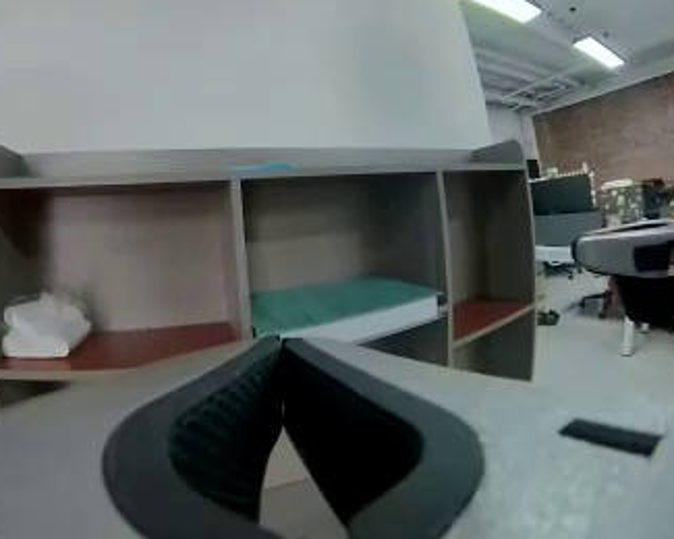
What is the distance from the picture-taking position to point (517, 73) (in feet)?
10.829

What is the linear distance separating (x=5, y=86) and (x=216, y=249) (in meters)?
0.432

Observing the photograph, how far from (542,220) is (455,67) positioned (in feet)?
7.629

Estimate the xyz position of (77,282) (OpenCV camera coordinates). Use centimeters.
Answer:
(-36.1, 3.9, 35.9)

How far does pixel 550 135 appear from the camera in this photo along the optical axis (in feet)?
14.590

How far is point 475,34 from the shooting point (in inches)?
99.10

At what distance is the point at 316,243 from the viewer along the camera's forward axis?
523 millimetres

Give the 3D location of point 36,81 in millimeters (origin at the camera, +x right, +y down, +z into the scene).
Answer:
(-444, -257, 274)

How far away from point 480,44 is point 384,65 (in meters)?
3.246

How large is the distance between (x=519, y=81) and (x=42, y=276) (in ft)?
16.948

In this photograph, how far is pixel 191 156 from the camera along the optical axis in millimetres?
397

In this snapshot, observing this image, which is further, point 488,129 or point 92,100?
point 488,129

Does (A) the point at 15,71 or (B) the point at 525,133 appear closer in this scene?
(A) the point at 15,71

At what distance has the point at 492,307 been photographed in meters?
0.636

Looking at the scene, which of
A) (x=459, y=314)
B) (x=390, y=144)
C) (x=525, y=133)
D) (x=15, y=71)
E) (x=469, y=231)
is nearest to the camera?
(x=15, y=71)

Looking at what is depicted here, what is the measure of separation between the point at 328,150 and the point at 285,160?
0.282ft

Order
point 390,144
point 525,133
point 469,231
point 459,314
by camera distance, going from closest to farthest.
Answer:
point 390,144
point 459,314
point 469,231
point 525,133

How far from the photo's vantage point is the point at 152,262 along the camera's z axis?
40.6cm

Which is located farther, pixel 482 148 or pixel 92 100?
pixel 482 148

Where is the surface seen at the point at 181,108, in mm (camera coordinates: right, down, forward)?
(-233, -238, 389)

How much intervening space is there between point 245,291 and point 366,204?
0.984 ft

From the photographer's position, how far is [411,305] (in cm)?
41.7

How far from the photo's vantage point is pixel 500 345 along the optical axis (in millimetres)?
705
